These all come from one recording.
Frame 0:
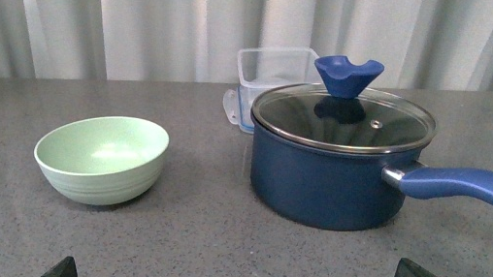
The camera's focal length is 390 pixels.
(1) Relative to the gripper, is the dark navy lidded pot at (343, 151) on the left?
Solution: No.
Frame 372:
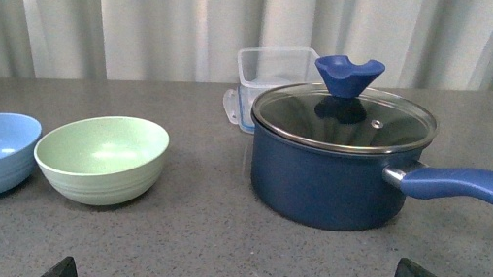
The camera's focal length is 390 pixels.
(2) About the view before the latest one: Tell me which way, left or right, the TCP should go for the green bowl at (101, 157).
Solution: left
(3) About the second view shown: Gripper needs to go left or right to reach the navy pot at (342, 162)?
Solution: right
